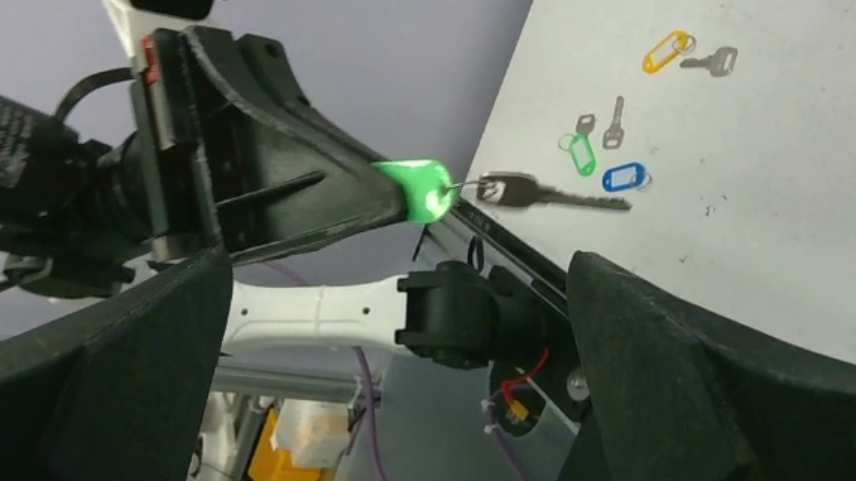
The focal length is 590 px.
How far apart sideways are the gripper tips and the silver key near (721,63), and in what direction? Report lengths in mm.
Around 255 mm right.
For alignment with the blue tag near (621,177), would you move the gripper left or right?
Right, as far as I can tell.
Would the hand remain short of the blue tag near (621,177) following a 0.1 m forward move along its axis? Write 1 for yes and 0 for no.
1
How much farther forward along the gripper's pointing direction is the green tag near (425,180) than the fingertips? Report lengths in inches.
Around 1.9 in forward.
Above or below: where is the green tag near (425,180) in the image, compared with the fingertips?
In the image, the green tag near (425,180) is above the fingertips.
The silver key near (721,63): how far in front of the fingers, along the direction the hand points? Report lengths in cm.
Approx. 30.3 cm.
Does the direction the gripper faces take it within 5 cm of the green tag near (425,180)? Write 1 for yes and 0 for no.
1
